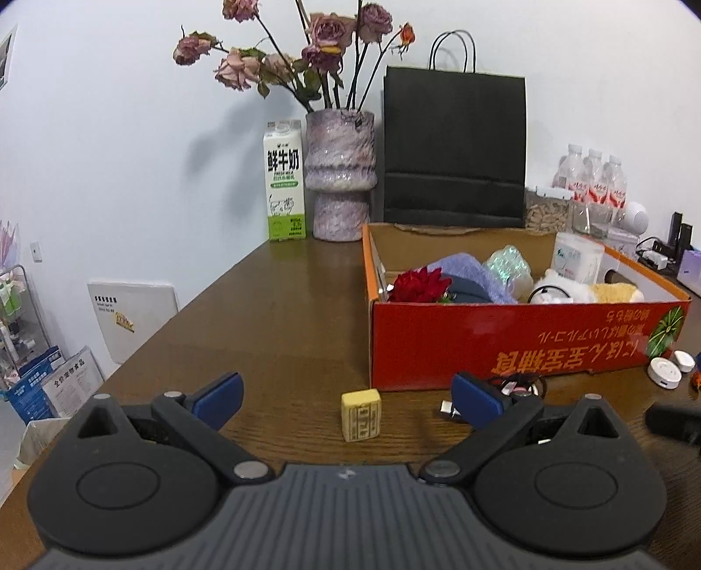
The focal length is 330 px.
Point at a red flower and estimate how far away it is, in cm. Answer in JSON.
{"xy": [419, 286], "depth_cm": 25.3}
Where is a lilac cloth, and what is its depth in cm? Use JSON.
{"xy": [463, 266], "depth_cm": 37.3}
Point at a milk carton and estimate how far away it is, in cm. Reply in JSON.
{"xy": [283, 135], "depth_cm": 55.1}
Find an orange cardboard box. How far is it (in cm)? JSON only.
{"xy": [419, 345], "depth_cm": 20.4}
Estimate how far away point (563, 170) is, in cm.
54.9
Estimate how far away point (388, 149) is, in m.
0.521
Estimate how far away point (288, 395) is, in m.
0.225
